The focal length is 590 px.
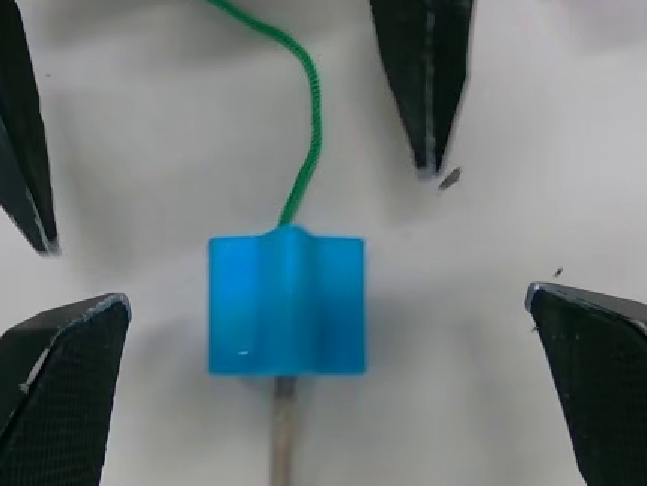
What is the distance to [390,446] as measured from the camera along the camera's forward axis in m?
0.126

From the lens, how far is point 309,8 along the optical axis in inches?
6.15

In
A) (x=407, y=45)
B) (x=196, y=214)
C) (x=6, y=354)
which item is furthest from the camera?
(x=196, y=214)

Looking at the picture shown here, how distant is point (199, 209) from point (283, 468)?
62mm

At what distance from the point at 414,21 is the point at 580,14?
0.078m

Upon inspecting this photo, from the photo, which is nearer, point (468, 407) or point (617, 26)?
point (468, 407)

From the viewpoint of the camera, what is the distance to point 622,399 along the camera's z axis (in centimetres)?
7.9

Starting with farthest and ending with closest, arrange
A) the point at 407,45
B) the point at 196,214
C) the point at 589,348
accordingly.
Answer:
the point at 196,214
the point at 407,45
the point at 589,348

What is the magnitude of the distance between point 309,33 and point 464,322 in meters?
0.083

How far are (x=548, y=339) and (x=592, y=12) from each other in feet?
0.354

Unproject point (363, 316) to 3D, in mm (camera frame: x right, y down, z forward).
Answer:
(8, 15, 123)

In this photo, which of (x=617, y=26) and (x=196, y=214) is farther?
(x=617, y=26)

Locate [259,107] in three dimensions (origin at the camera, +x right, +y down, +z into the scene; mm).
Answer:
(-16, -34, 148)

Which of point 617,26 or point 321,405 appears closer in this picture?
point 321,405

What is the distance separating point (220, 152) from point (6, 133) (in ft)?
0.184

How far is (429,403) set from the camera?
0.128 m

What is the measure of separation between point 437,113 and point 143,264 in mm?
73

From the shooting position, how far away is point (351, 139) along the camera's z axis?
0.484ft

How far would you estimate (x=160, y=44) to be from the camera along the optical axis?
0.494 feet

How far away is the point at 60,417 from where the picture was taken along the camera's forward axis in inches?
2.71

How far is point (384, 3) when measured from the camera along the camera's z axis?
0.119m

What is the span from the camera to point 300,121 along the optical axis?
14.8 centimetres

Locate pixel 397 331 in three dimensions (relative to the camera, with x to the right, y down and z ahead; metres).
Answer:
(0.017, 0.020, 0.134)
